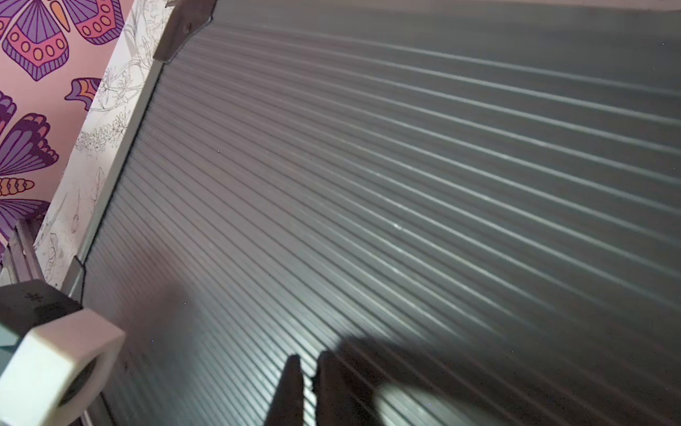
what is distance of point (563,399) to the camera ~7.9 cm
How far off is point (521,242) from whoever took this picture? ~8.5 cm
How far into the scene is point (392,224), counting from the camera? ~10.0 cm
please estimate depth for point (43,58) ~46.4 cm
